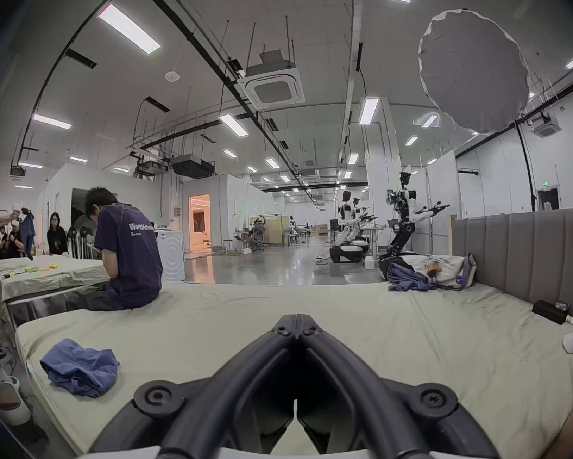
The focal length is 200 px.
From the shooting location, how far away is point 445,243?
8.148ft

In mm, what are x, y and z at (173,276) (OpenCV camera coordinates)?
(-1756, 725, 2748)

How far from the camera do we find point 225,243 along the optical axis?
7037 mm

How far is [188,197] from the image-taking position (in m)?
7.503

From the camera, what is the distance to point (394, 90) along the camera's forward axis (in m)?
4.891

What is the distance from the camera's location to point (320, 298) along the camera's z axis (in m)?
0.892

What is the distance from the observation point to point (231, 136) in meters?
6.917

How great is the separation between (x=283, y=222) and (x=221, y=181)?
2.873 m

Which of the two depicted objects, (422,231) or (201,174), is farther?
(201,174)

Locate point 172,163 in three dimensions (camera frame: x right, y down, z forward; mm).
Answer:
(-4146, -2389, 6285)

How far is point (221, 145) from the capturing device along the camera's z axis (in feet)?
24.506

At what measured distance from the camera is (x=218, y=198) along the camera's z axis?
23.906 ft

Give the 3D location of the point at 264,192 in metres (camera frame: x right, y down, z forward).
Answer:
(-0.926, -1.507, 8.123)

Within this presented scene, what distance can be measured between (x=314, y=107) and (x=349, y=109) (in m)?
1.770

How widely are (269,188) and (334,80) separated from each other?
191.85 inches

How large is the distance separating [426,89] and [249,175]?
8.018 m

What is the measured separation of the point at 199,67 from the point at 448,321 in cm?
653.7

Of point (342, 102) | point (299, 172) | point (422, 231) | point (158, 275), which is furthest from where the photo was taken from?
point (299, 172)

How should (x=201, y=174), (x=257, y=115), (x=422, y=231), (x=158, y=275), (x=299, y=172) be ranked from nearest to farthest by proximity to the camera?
(x=158, y=275) → (x=422, y=231) → (x=257, y=115) → (x=201, y=174) → (x=299, y=172)

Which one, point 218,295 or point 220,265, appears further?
point 220,265

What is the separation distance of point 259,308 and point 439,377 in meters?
0.705

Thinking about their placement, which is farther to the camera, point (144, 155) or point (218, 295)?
point (144, 155)

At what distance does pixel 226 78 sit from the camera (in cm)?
291.2
